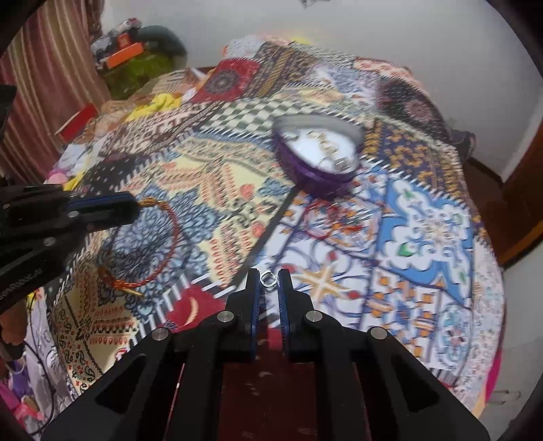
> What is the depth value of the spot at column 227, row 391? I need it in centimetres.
About 8 cm.
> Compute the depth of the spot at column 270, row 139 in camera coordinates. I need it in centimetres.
About 23 cm.
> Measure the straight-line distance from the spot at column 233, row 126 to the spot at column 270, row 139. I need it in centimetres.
About 6 cm.
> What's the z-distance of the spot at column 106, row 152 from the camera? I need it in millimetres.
About 298 mm.
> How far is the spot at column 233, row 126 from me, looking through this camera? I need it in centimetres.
About 25 cm.
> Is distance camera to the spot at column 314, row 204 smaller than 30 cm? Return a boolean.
True
